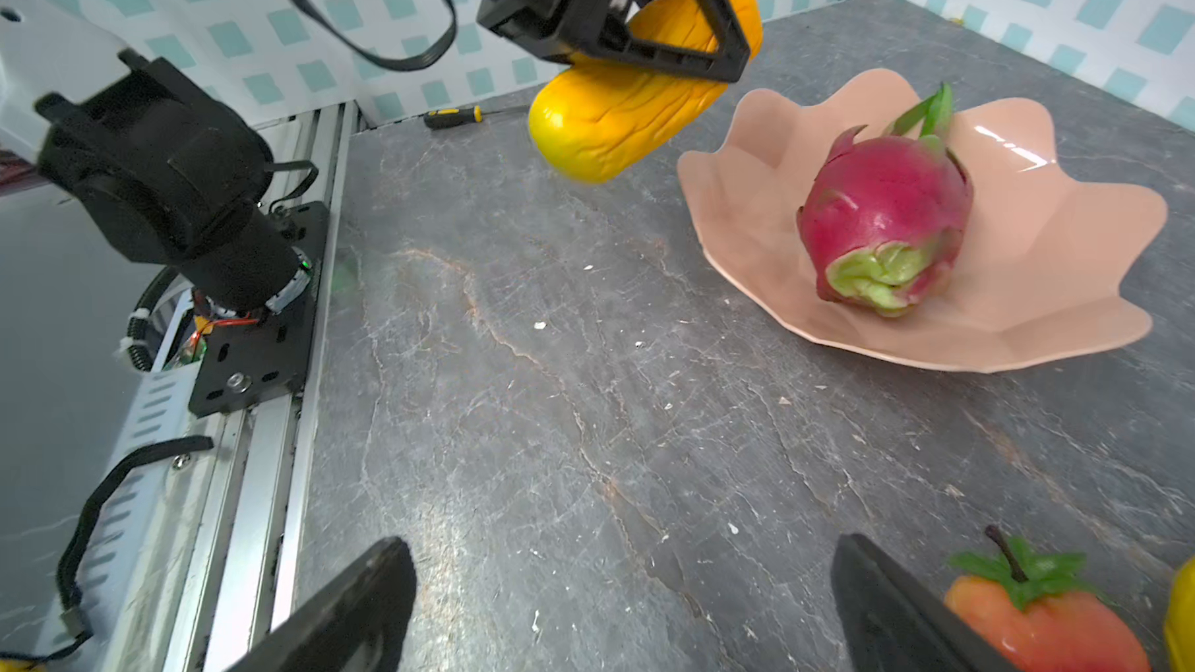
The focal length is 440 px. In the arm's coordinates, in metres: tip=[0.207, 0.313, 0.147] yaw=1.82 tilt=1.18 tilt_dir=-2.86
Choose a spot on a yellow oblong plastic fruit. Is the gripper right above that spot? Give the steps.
Yellow oblong plastic fruit: pixel (609, 111)
Where the gripper would land: (644, 650)
Offset right in the picture ≈ -0.001 m
Offset up in the picture ≈ 0.147 m
Picture right, in the arm's axes = (cos(yaw), sin(yaw)) = (cos(1.82), sin(1.82)) = (-0.247, 0.969)
Picture up, in the arm's axes = (-sin(yaw), cos(yaw)) = (-0.969, -0.247)
Move = offset right × picture right + offset up × picture up = -0.001 × (-0.247, 0.969) + 0.147 × (-0.969, -0.247) = (-0.142, -0.037) m
Target = tip + move = (0.207, 0.313) + (-0.142, -0.037) = (0.065, 0.276) m
Length of the move = √((-0.142)² + (-0.037)²) = 0.147 m
Lined up (within 0.02 m)? 0.147 ≥ 0.02, so no
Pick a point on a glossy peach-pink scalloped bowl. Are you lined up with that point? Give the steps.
Glossy peach-pink scalloped bowl: pixel (1031, 304)
Where the gripper would land: (644, 650)
Offset right in the picture ≈ 0.223 m
Offset up in the picture ≈ 0.138 m
Picture right, in the arm's axes = (cos(yaw), sin(yaw)) = (cos(1.82), sin(1.82)) = (-0.247, 0.969)
Picture up, in the arm's axes = (-sin(yaw), cos(yaw)) = (-0.969, -0.247)
Move = offset right × picture right + offset up × picture up = 0.223 × (-0.247, 0.969) + 0.138 × (-0.969, -0.247) = (-0.189, 0.182) m
Target = tip + move = (0.207, 0.313) + (-0.189, 0.182) = (0.018, 0.495) m
Length of the move = √((-0.189)² + 0.182²) = 0.262 m
Lined up (within 0.02 m)? 0.262 ≥ 0.02, so no
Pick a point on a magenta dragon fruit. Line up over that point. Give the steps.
Magenta dragon fruit: pixel (881, 219)
Where the gripper would land: (644, 650)
Offset right in the picture ≈ 0.134 m
Offset up in the picture ≈ 0.160 m
Picture right, in the arm's axes = (cos(yaw), sin(yaw)) = (cos(1.82), sin(1.82)) = (-0.247, 0.969)
Picture up, in the arm's axes = (-sin(yaw), cos(yaw)) = (-0.969, -0.247)
Move = offset right × picture right + offset up × picture up = 0.134 × (-0.247, 0.969) + 0.160 × (-0.969, -0.247) = (-0.188, 0.090) m
Target = tip + move = (0.207, 0.313) + (-0.188, 0.090) = (0.019, 0.403) m
Length of the move = √((-0.188)² + 0.090²) = 0.208 m
Lined up already (within 0.02 m)? 0.208 ≥ 0.02, so no
